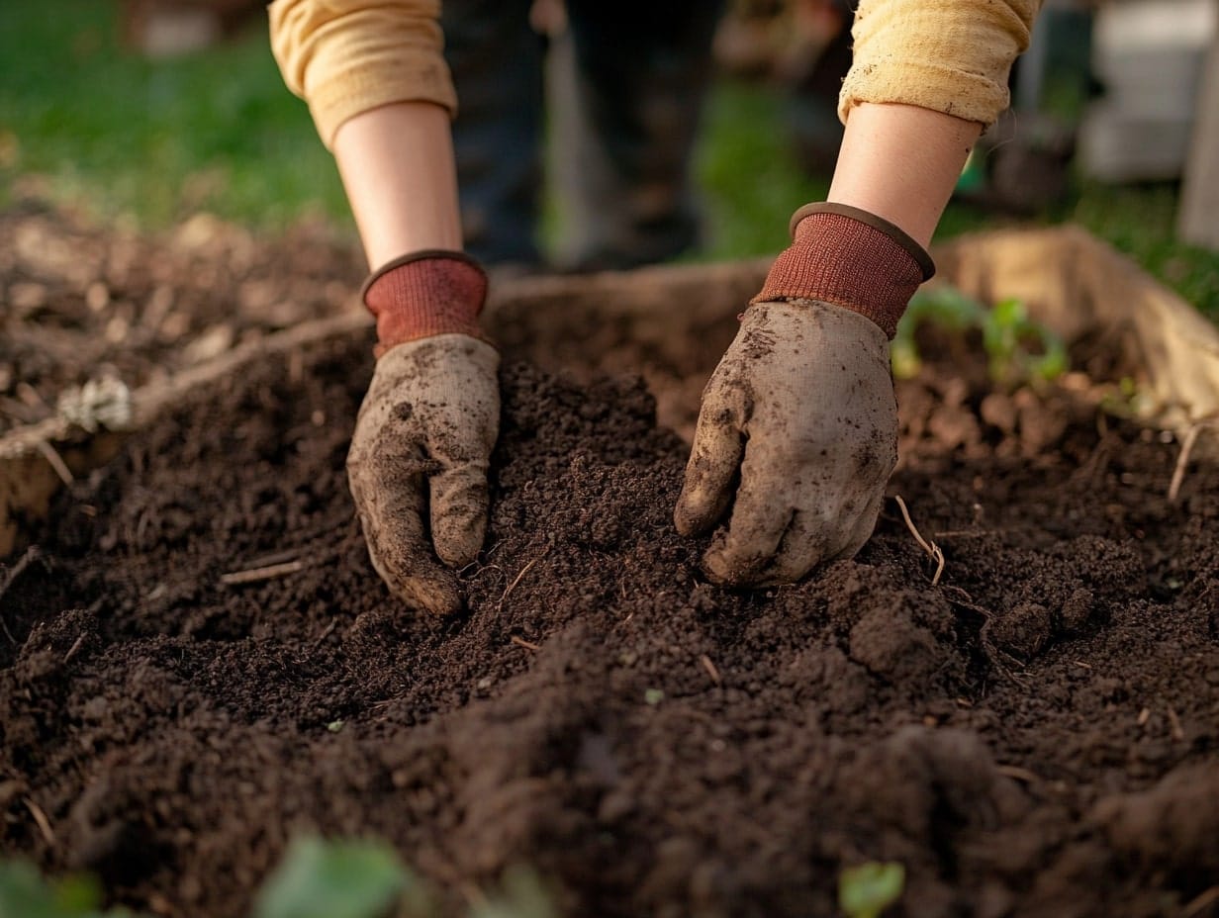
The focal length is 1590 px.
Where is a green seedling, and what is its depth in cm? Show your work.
Pixel: (997, 330)
Endpoints: (901, 321), (1066, 354)
Apparent span = sqrt((1066 - 901)^2 + (354 - 321)^2) = 168 px
Actual span ≈ 11.4 cm
Distance = focal length * actual span / apparent span = 1590 * 11.4 / 168 = 107.9 cm
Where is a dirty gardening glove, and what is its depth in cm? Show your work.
Pixel: (802, 405)
Endpoints: (747, 584), (865, 211)
Apparent span = sqrt((865 - 747)^2 + (584 - 211)^2) = 391 px
Actual span ≈ 19.0 cm
Distance = focal length * actual span / apparent span = 1590 * 19.0 / 391 = 77.3 cm
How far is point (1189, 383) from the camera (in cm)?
97.9
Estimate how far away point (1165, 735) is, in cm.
71.1
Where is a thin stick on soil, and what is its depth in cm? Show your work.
Pixel: (923, 541)
Endpoints: (896, 495), (941, 573)
Apparent span = sqrt((941 - 896)^2 + (573 - 495)^2) = 90 px
Actual span ≈ 4.6 cm
Distance = focal length * actual span / apparent span = 1590 * 4.6 / 90 = 81.3 cm
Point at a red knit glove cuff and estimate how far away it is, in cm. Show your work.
Pixel: (847, 265)
Endpoints: (782, 255), (930, 274)
Apparent span = sqrt((930 - 782)^2 + (274 - 255)^2) = 149 px
Actual span ≈ 7.5 cm
Distance = focal length * actual span / apparent span = 1590 * 7.5 / 149 = 80.0 cm
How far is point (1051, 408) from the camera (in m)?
1.001
